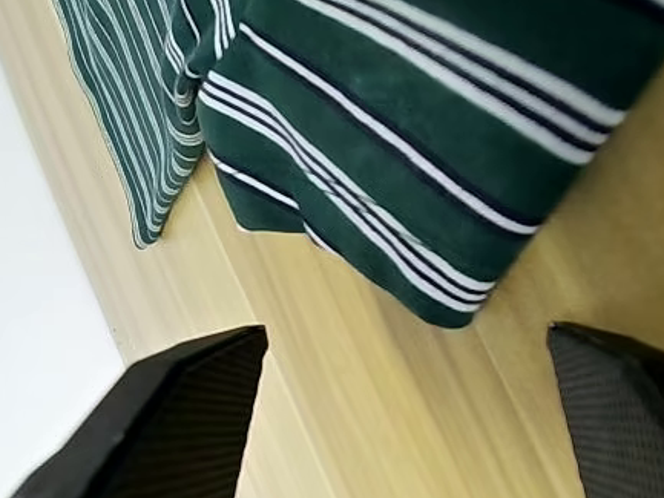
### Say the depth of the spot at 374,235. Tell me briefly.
The camera is 11.1 centimeters from the spot at 374,235.

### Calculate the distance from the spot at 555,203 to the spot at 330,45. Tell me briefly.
Looks like 5.8 centimeters.

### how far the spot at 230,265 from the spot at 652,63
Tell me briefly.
Just about 19.2 centimeters.

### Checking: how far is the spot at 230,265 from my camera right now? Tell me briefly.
Looks like 23.0 centimeters.

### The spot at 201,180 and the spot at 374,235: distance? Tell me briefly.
approx 14.4 centimeters

